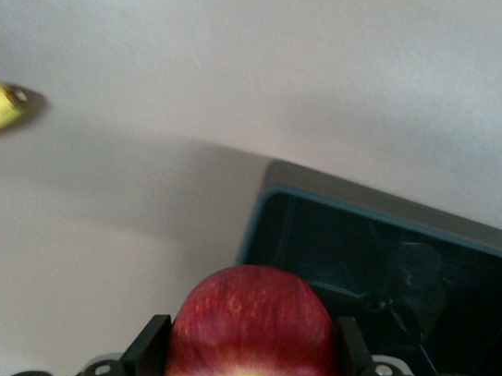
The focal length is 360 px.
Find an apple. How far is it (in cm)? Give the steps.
Pixel: (253, 345)
Edge pixels: (170, 344), (335, 344)
Size in the image = 335 − 170 = 165 px
True size ≈ 6.1 cm
Depth = focal length × true size / size in the image = 360 × 6.1 / 165 = 13.3 cm
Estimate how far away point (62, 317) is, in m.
0.37
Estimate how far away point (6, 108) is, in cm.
26.7
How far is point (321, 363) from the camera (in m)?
0.13
